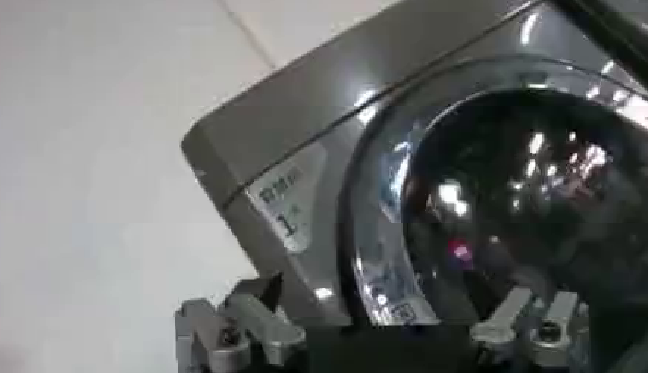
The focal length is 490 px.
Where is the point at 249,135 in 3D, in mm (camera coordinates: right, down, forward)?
(-109, -76, 726)

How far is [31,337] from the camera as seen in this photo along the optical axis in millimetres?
1402

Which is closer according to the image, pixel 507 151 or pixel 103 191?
pixel 507 151

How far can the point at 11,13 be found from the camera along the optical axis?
1856 millimetres

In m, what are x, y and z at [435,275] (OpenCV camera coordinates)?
(0.152, 0.120, 0.651)

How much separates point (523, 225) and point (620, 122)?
8.28 inches

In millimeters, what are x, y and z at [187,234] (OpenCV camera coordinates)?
(-411, 143, 1507)

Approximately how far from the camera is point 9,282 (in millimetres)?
1465

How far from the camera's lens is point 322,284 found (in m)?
0.639

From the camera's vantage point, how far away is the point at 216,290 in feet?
4.715

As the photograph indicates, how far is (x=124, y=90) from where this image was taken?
1716 millimetres

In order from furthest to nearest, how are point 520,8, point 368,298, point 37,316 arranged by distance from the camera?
point 37,316 > point 520,8 > point 368,298

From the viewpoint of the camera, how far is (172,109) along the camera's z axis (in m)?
1.683

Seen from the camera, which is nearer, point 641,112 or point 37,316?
point 641,112

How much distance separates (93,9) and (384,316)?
5.869 feet

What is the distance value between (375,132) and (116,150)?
3.878ft

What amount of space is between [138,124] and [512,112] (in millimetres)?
1311

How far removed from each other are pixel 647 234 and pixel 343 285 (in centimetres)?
44.9

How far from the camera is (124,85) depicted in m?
1.725

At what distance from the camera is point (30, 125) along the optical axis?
1.668 meters

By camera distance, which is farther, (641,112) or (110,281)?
(110,281)

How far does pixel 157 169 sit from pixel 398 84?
1.070 m

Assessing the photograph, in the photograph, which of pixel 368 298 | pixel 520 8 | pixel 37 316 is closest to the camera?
pixel 368 298
